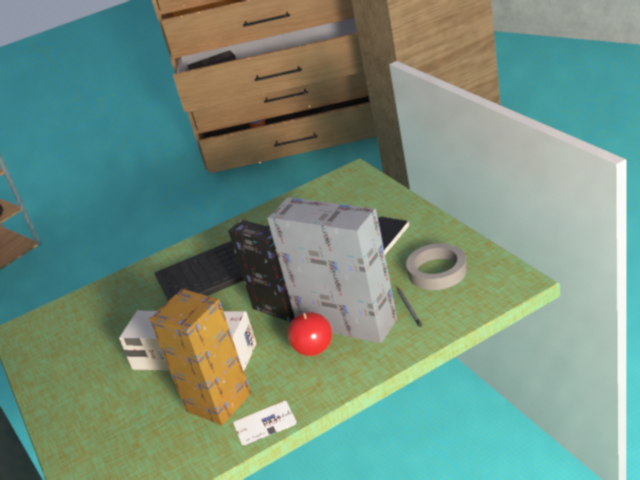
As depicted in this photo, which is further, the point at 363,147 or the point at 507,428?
the point at 363,147

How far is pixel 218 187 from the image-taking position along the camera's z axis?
10.584 feet

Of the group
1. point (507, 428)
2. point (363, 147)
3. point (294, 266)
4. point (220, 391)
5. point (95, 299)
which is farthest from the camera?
point (363, 147)

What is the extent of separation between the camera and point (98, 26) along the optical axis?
526.6 cm

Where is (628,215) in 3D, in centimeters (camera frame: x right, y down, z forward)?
(93.4, -7.4, 256.0)

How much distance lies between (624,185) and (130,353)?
2.807ft

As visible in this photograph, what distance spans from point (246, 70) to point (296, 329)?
1.798 metres

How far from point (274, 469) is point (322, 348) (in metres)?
0.772

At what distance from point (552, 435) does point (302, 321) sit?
0.857 m

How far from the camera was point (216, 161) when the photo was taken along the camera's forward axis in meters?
3.277

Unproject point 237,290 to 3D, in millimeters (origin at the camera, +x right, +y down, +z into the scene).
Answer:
(-153, 94, 1566)

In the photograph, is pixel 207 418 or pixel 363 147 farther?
pixel 363 147

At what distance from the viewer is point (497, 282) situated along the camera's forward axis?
1.434 m

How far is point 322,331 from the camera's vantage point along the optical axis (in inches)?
52.74

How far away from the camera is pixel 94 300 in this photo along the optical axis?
163.3cm

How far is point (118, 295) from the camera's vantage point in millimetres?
1631

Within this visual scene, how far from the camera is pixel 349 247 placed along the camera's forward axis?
1.271m
